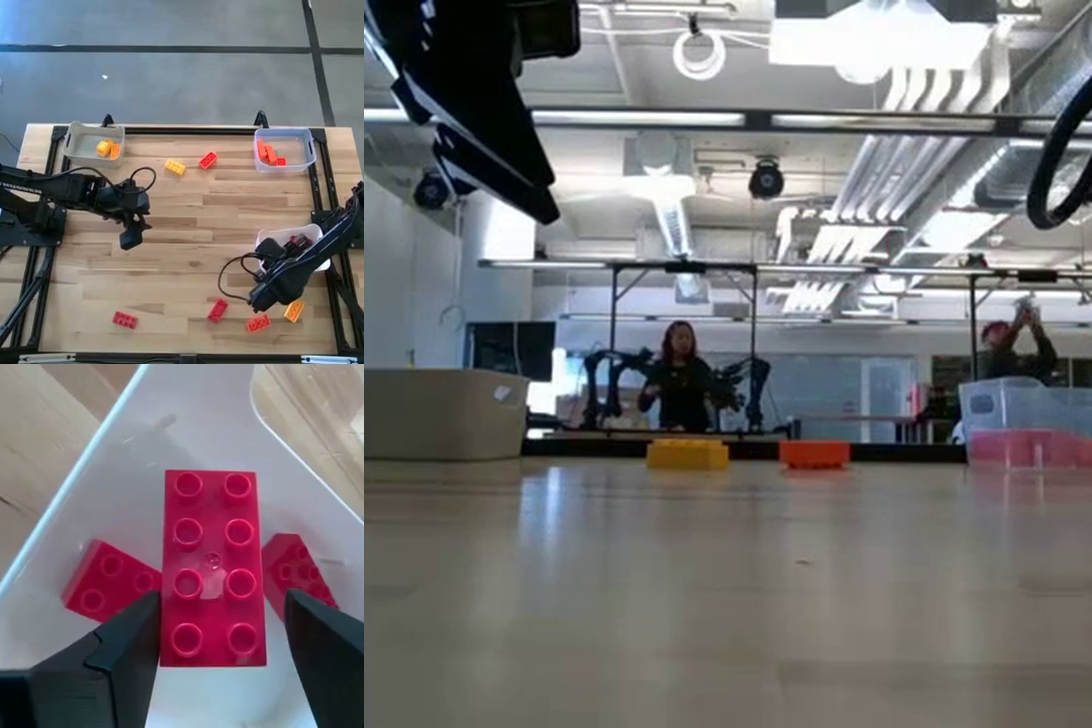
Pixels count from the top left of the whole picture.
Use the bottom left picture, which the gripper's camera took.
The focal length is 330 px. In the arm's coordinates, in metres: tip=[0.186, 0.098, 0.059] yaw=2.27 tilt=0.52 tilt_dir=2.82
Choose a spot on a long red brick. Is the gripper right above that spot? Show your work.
Long red brick: at (211, 569)
Where the gripper would land: (227, 602)
Offset right in the image ≈ -0.007 m
Offset up in the image ≈ 0.011 m
Image right, in the arm's axes = (cos(yaw), sin(yaw)) = (cos(2.27), sin(2.27)) = (-0.644, 0.765)
Image up, in the arm's axes = (-sin(yaw), cos(yaw)) = (-0.765, -0.644)
Move = offset right * image right + offset up * image up = -0.007 * (-0.644, 0.765) + 0.011 * (-0.765, -0.644) = (-0.004, -0.012) m
Goal = tip + move = (0.186, 0.098) + (-0.004, -0.012) = (0.182, 0.086) m
Length of the move = sqrt((-0.004)^2 + (-0.012)^2) = 0.013 m
Lined up (within 0.02 m)? 0.013 < 0.02, so yes
